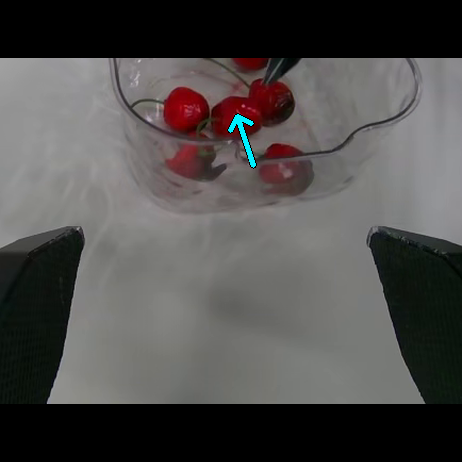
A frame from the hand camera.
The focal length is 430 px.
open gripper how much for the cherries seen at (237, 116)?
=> 3.1 cm
